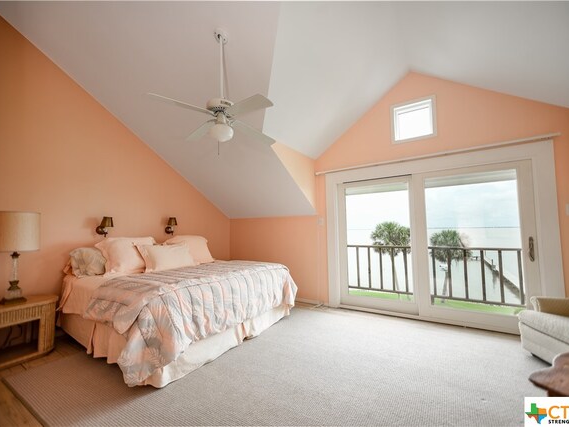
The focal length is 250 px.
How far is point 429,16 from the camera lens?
2229 millimetres

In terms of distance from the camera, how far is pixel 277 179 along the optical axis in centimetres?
362

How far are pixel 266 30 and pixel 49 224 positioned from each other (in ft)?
9.97

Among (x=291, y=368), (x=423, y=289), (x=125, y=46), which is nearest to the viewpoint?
(x=291, y=368)

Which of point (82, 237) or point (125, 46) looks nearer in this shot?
point (125, 46)

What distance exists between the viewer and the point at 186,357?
6.82 ft

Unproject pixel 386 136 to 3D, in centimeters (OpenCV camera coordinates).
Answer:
(141, -106, 341)

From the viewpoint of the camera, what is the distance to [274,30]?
2.05 meters

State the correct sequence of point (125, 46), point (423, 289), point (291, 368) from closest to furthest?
point (291, 368) < point (125, 46) < point (423, 289)

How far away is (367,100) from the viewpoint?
11.0 feet

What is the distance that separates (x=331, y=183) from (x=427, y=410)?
2857mm

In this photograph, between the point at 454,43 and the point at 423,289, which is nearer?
the point at 454,43

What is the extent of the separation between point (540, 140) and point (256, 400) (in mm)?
3561

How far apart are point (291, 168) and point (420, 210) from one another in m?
1.77

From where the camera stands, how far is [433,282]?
3089 mm

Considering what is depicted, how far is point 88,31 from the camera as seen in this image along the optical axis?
101 inches

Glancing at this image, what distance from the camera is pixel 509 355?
7.08 feet

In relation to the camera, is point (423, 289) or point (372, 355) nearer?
point (372, 355)

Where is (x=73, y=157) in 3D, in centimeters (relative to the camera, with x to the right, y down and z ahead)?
(-250, -67, 309)

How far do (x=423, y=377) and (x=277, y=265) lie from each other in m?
1.93

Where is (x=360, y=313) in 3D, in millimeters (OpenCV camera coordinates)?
(1068, 1394, 3463)

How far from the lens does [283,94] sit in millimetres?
2639

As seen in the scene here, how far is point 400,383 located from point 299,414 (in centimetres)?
82
